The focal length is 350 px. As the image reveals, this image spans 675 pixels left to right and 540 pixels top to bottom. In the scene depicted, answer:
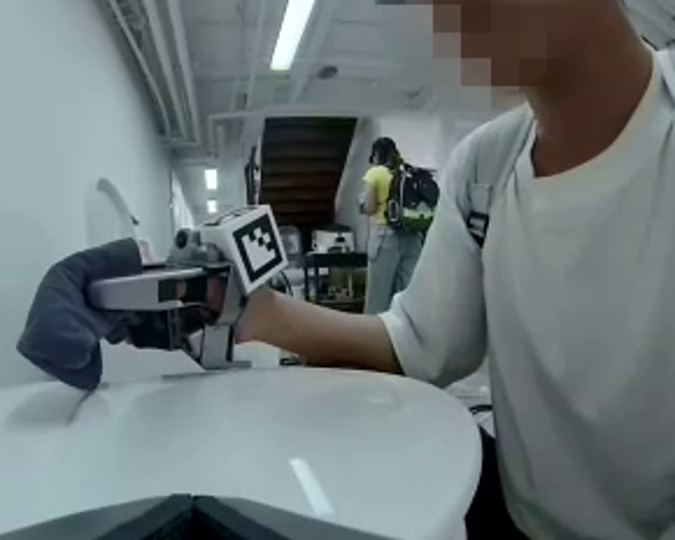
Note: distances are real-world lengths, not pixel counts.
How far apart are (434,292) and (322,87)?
411.9 centimetres

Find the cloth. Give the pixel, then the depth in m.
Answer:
(80, 320), 0.192 m

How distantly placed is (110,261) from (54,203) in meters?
1.29

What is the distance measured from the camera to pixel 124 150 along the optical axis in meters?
2.26

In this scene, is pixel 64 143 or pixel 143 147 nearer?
pixel 64 143

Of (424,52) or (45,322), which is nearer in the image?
(45,322)

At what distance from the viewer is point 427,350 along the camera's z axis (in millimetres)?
432

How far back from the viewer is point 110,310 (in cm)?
24.1

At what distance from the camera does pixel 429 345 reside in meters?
0.43

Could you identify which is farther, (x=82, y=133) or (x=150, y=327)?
(x=82, y=133)

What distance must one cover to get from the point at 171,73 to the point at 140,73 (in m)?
0.48

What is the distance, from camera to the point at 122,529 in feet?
0.20

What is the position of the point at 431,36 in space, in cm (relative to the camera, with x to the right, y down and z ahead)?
(100.8, -214.9, 326.8)

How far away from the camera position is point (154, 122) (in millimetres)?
3512

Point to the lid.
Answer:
[212,438]

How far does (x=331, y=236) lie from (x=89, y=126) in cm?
345.2

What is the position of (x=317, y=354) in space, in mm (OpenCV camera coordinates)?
(-20, 99, 416)

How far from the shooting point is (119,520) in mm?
65

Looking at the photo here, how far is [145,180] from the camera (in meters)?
2.91
